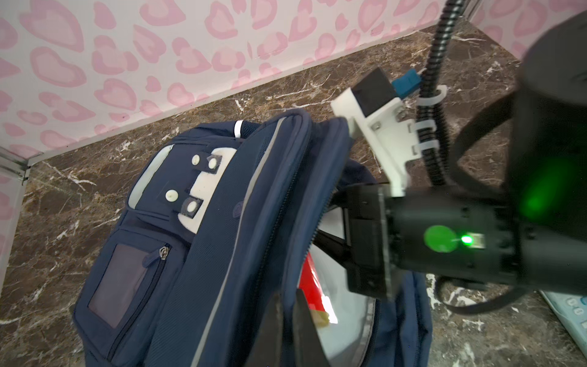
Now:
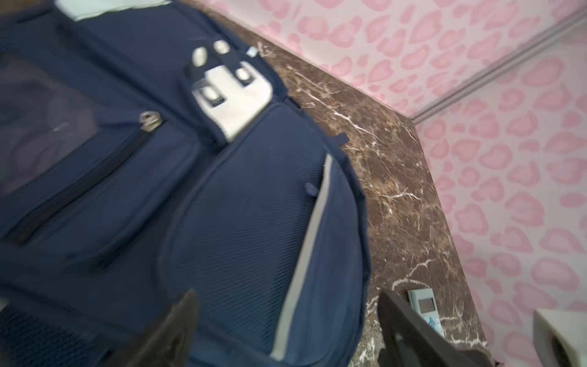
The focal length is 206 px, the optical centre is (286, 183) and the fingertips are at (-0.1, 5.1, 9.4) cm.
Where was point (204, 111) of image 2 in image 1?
[185, 226]
